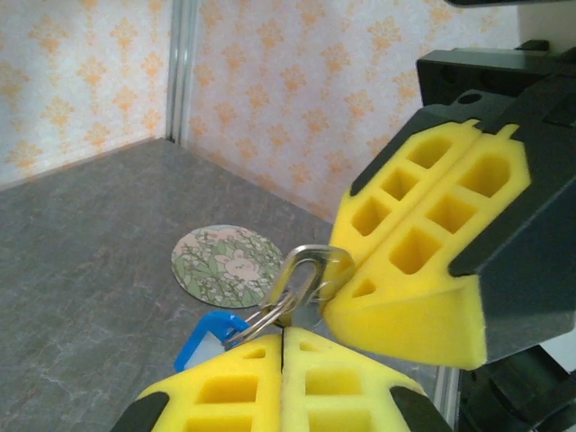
1. quick q: the point at column 94, row 86 farther from cam than the point at column 436, row 236? Write 1 for yes and 0 for no.
1
2. What's the depth of the point at column 282, row 189 in this frame, in inches?
Close to 32.7 inches.
3. Kindly provide the distance between the point at column 314, row 129 and the point at column 282, row 189. In inches, please.
6.6 inches or so.
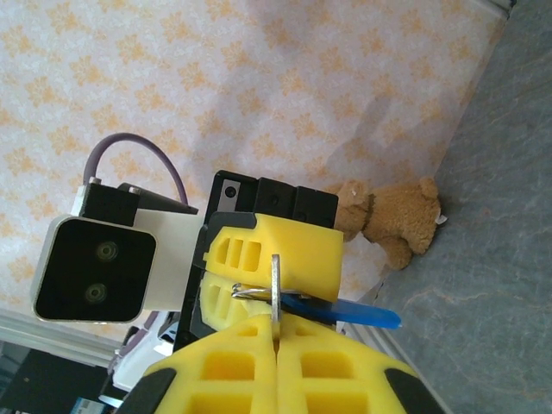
4. quick q: the point at column 40, row 355 farther from cam than the point at column 23, row 101? Write 1 for yes and 0 for no.
1
5. What's the depth of the point at column 417, row 202 in this frame, in inches?
Close to 23.7 inches.
6. Kindly provide the distance between the point at column 417, row 202 and the point at column 23, row 101. In inches, please.
29.8 inches or so.
